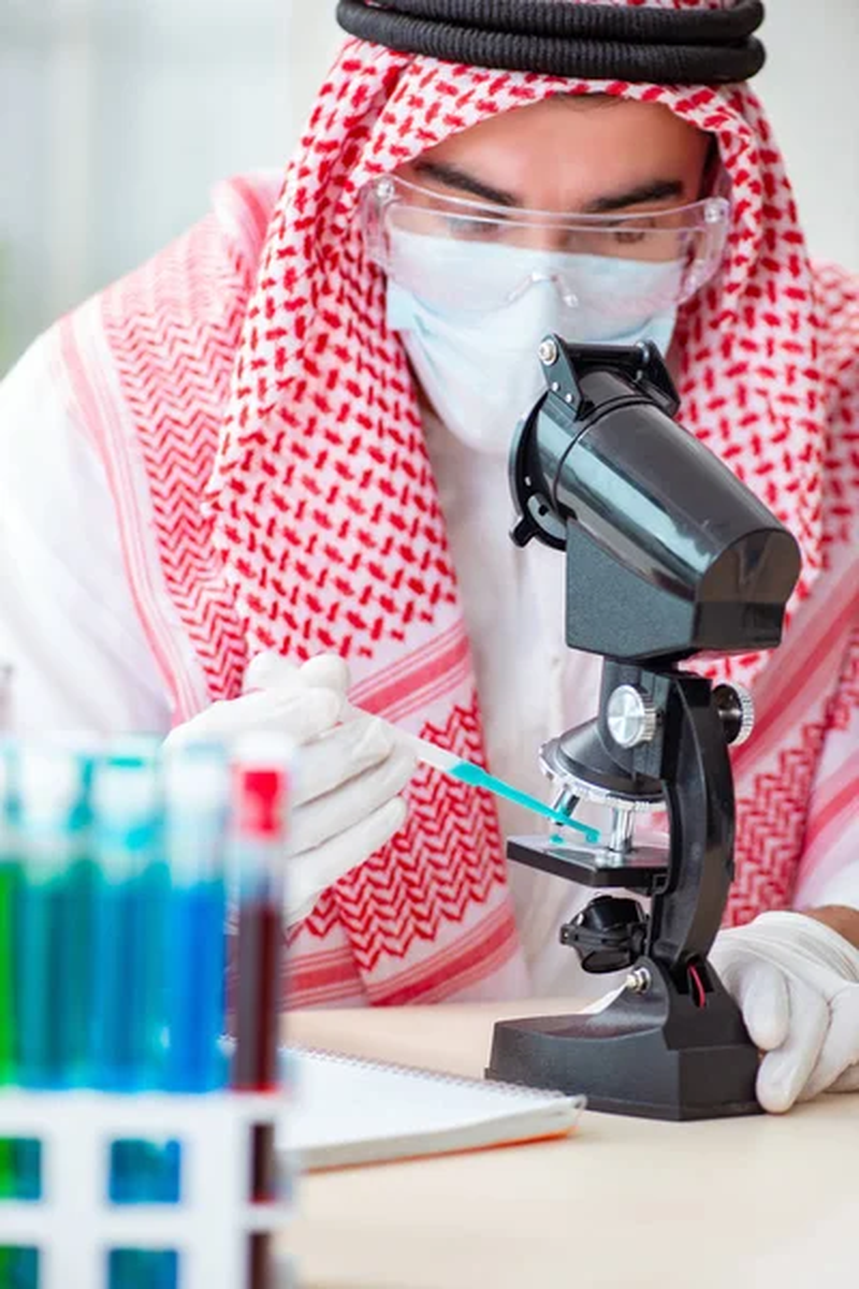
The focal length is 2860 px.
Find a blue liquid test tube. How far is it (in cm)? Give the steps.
Location: (196, 918)
Endpoints: (196, 746), (196, 1090)
Apparent span = 1090 − 746 = 344 px
Real span ≈ 8.7 cm
Depth = focal length × real span / apparent span = 2860 × 8.7 / 344 = 72.3 cm
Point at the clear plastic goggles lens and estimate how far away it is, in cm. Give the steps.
Location: (537, 252)
Endpoints: (366, 239), (718, 265)
Apparent span = √((718 − 366)² + (265 − 239)²) = 353 px
Real span ≈ 16.5 cm
Depth = focal length × real span / apparent span = 2860 × 16.5 / 353 = 133.7 cm
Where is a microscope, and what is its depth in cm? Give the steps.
Location: (649, 729)
Endpoints: (636, 349), (649, 1116)
Apparent span = √((649 − 636)² + (1116 − 349)²) = 767 px
Real span ≈ 27.7 cm
Depth = focal length × real span / apparent span = 2860 × 27.7 / 767 = 103.3 cm
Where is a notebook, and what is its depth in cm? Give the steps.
Location: (406, 1111)
Endpoints: (284, 1111), (578, 1116)
Apparent span = √((578 − 284)² + (1116 − 1111)²) = 294 px
Real span ≈ 10.0 cm
Depth = focal length × real span / apparent span = 2860 × 10.0 / 294 = 97.3 cm
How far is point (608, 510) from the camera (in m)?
1.017
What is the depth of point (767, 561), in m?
0.988
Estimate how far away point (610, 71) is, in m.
1.292
